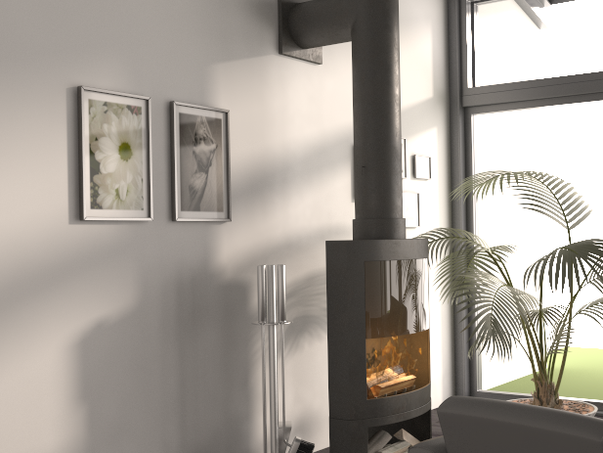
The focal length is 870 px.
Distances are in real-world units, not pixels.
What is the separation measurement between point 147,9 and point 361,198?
144cm

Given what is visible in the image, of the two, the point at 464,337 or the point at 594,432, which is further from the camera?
the point at 464,337

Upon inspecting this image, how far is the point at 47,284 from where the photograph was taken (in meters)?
3.67

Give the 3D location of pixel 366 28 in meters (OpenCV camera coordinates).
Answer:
(0.35, -1.05, 4.62)

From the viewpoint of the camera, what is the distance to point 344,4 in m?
4.71

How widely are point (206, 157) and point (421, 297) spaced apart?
137 centimetres

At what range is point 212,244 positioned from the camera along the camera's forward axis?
4.45 m

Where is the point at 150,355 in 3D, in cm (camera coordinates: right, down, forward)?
(-70, 60, 410)

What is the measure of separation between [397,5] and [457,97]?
1.89 meters

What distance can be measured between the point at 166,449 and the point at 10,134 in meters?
1.63

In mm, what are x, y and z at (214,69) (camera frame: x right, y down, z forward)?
(-442, -801, 4490)

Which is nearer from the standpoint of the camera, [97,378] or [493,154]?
[97,378]

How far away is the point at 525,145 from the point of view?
25.1ft

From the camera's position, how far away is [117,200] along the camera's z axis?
156 inches

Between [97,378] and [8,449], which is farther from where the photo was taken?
[97,378]

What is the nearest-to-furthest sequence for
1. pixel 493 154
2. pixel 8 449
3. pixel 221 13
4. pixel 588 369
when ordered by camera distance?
pixel 8 449 < pixel 221 13 < pixel 493 154 < pixel 588 369

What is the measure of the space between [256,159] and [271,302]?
0.89 metres

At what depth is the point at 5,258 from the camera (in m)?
3.52

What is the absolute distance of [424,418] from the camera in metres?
5.00

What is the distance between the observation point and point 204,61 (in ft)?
14.6

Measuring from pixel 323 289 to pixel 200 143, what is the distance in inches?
50.7

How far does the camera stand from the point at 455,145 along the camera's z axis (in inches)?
255

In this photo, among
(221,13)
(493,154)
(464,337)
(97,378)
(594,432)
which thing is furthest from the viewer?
(493,154)
